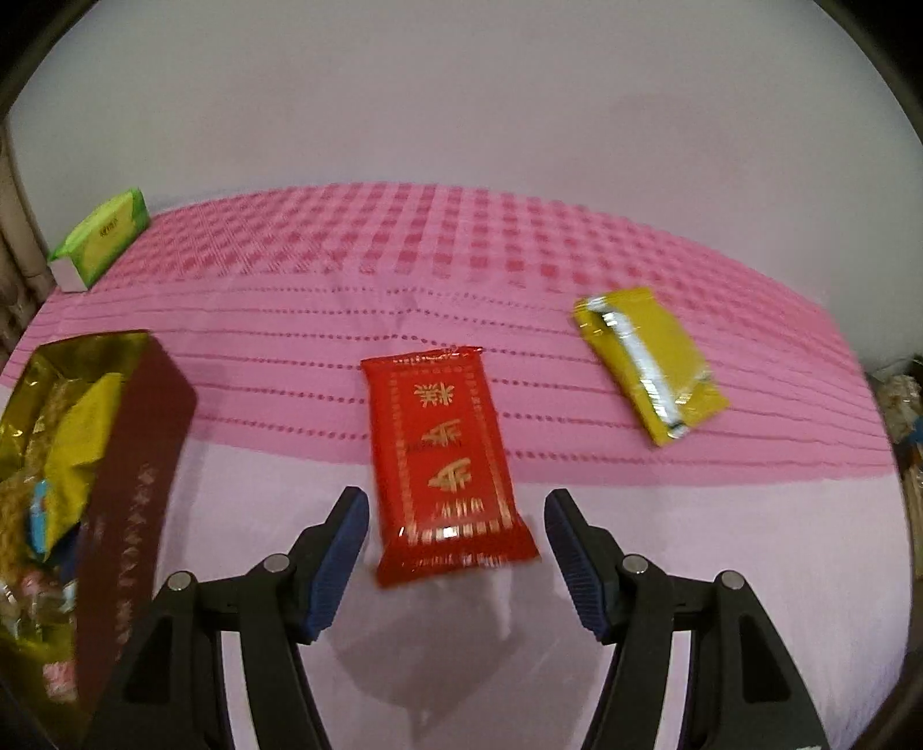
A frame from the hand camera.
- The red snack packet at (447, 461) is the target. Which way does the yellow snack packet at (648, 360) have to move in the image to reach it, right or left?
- Left
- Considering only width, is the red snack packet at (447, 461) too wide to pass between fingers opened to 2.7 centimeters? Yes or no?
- Yes
